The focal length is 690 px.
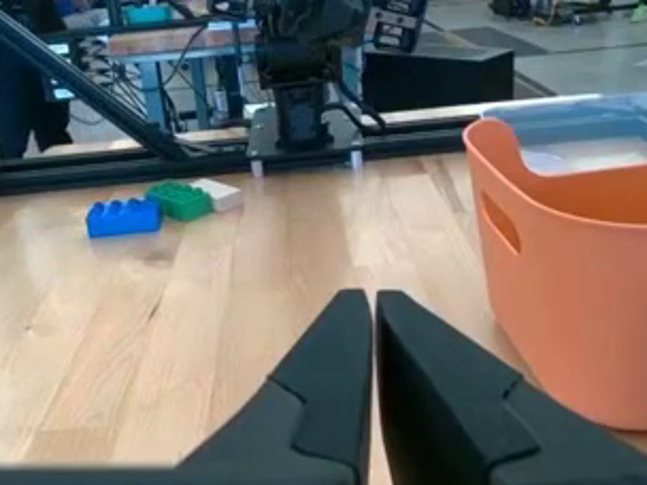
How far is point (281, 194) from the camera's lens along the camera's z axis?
26.50 inches

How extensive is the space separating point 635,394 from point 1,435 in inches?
12.77

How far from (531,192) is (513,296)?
0.094 metres

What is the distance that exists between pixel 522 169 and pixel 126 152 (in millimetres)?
480

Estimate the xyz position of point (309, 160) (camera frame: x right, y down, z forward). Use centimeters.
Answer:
(-1.5, -8.7, 72.7)

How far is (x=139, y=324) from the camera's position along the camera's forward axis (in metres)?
0.471

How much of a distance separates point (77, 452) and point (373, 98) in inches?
96.69

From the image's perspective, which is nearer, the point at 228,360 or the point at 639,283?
the point at 639,283

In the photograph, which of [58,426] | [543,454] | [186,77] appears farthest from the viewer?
[186,77]

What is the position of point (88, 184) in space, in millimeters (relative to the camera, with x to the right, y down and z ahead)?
(-256, -64, 740)

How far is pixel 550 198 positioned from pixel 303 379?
0.403 meters

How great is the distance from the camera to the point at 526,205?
312 mm

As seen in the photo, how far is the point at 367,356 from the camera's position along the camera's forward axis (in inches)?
3.40

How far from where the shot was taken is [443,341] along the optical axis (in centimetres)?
8.8

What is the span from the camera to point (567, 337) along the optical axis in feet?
1.081

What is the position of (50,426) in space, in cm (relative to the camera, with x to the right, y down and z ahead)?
(-15.0, 10.1, 37.9)

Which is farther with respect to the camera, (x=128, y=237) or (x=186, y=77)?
(x=186, y=77)

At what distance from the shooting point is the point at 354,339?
0.088 meters

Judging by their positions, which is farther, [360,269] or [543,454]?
[360,269]

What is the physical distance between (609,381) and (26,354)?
0.349 meters

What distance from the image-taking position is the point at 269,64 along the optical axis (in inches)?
27.97

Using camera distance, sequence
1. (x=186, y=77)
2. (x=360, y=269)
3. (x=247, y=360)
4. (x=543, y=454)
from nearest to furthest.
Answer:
(x=543, y=454) < (x=247, y=360) < (x=360, y=269) < (x=186, y=77)

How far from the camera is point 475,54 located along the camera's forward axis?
8.415ft
